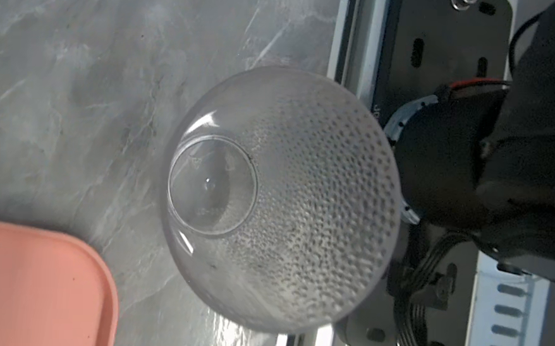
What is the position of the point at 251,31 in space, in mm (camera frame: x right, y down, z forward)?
(-16, -75, 237)

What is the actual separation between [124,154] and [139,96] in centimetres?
3.0

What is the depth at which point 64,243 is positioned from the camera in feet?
0.645

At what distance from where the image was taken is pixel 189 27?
0.734 ft

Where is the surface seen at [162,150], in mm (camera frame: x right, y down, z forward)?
(-62, -11, 218)

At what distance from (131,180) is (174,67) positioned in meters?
0.062

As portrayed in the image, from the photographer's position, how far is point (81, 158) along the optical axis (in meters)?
0.202

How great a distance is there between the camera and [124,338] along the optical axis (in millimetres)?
212

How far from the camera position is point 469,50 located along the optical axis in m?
0.277

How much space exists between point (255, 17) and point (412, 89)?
9.6cm

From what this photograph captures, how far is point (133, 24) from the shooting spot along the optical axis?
8.35 inches

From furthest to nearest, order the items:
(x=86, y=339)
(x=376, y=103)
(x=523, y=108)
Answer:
(x=376, y=103) > (x=86, y=339) > (x=523, y=108)

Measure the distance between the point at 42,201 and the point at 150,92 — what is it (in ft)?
0.254

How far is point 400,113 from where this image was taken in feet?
0.826

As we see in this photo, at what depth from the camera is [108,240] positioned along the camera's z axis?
0.683 ft

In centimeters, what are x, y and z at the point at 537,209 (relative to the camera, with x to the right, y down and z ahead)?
(7.6, 0.9, 15.9)

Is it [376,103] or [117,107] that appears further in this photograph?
[376,103]

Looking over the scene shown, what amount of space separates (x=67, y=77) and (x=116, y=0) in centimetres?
4.7

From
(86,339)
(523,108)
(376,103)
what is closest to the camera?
(523,108)

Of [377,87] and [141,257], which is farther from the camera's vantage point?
[377,87]

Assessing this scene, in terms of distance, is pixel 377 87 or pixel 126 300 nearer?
pixel 126 300

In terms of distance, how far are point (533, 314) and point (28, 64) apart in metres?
0.314

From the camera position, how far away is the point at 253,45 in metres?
0.238
